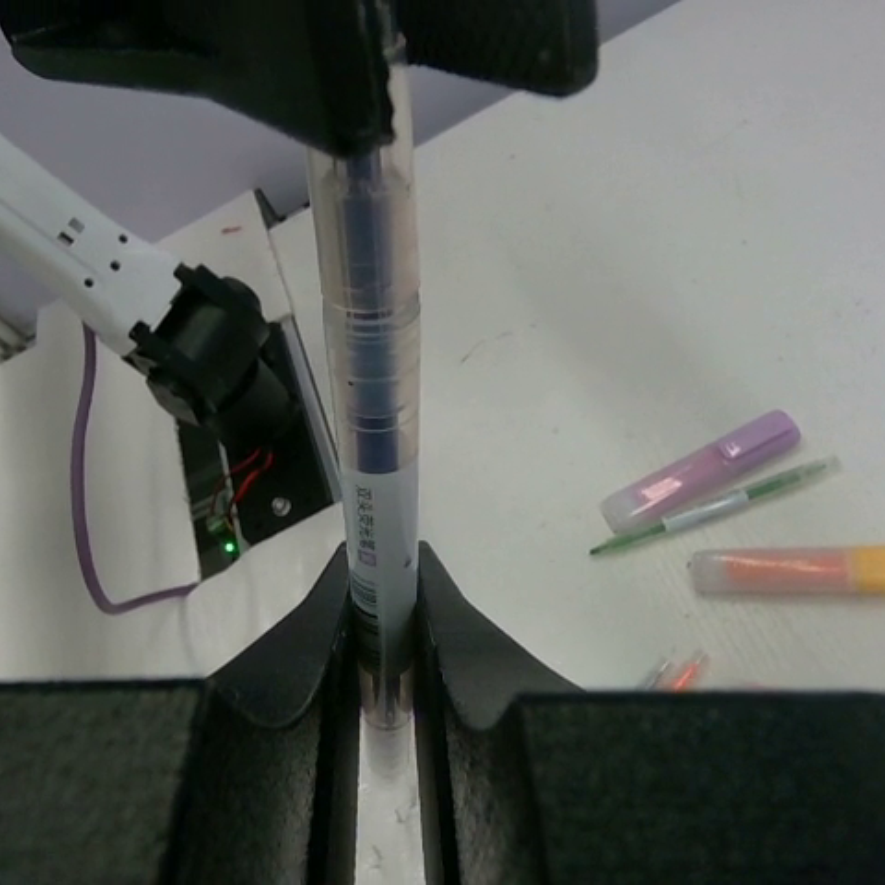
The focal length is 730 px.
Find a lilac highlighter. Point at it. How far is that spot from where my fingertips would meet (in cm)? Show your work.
Where the fingertips would meet: at (387, 541), depth ≈ 14.9 cm
Lilac highlighter: at (767, 437), depth ≈ 41.0 cm
Ahead = object depth - fingertip depth = 41.0 - 14.9 = 26.1 cm
Right of the fingertips ≈ 21.4 cm
Down from the fingertips ≈ -2.7 cm
Straight-line distance = sqrt(ahead^2 + right^2 + down^2) = sqrt(26.1^2 + 21.4^2 + (-2.7)^2) = 33.9 cm
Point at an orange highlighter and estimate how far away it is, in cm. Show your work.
Pixel: (795, 570)
Edge pixels: (823, 548), (823, 594)
Span in the image = 594 - 548 = 46 px
True span ≈ 2.3 cm
Distance from the camera = focal length * true span / span in the image = 730 * 2.3 / 46 = 36.5 cm
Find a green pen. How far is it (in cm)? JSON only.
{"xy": [738, 498], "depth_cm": 40.7}
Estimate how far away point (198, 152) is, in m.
0.690
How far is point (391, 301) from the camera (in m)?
0.078
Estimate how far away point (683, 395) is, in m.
0.457
